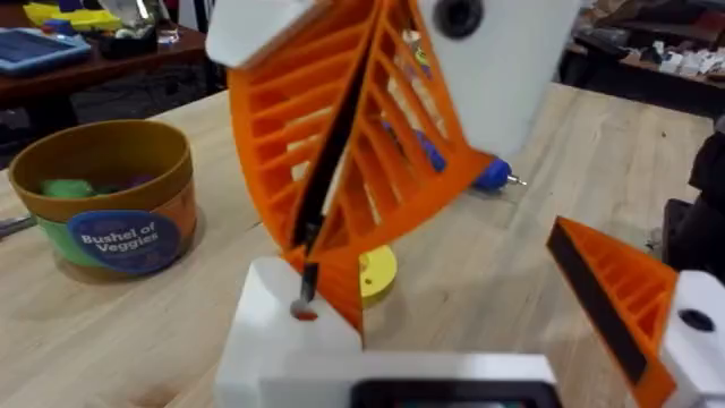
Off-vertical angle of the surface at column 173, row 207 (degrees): 6
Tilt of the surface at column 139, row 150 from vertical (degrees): 7
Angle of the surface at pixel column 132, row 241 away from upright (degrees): 8
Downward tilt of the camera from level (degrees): 35
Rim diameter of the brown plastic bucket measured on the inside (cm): 13.8
